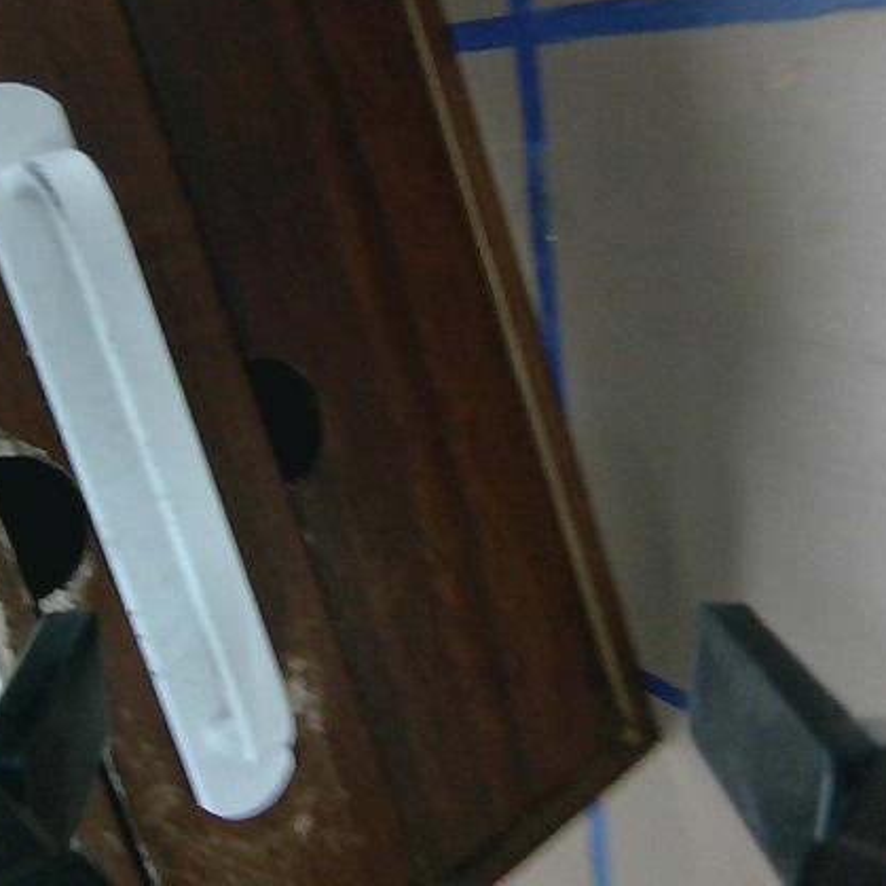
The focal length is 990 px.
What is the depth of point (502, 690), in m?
0.335
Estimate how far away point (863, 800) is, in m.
0.095
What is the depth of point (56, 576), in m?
0.258
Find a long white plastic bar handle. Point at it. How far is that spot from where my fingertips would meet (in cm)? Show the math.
Where the fingertips would meet: pixel (395, 615), depth ≈ 15.9 cm
Long white plastic bar handle: pixel (45, 204), depth ≈ 24.3 cm
Ahead = object depth − fingertip depth = 24.3 − 15.9 = 8.4 cm
Right of the fingertips ≈ -8.0 cm
Down from the fingertips ≈ -8.1 cm
Distance = √(ahead² + right² + down²) = √(8.4² + (-8.0)² + (-8.1)²) = 14.1 cm
